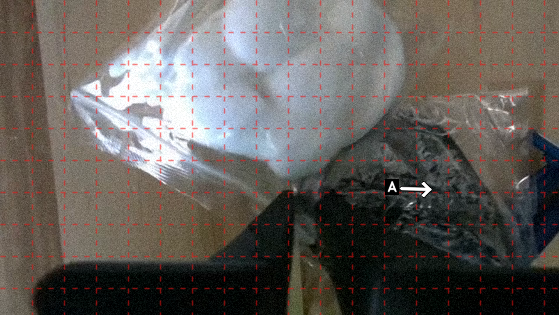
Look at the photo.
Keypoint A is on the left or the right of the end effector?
Right.
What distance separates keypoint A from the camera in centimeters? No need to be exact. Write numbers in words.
Eleven centimetres.
